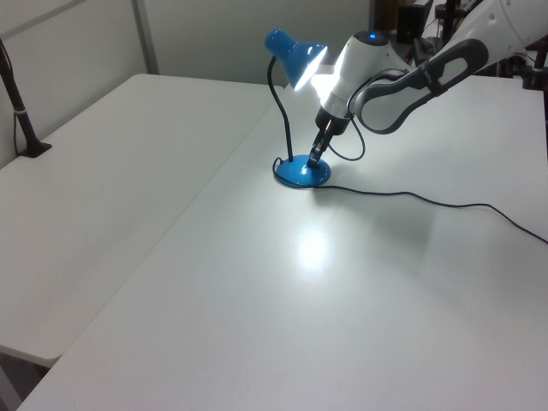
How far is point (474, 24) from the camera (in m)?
0.885
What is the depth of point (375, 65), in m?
1.033
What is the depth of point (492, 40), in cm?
87.8
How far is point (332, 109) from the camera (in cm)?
111.3
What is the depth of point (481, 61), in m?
0.886
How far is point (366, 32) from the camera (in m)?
1.036
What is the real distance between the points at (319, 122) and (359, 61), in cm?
17.9
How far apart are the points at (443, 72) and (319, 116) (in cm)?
31.8
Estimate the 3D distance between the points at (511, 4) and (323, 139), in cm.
46.5
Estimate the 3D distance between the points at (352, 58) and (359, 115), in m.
0.117
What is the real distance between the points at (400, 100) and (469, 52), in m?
0.141
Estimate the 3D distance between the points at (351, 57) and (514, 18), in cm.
29.8
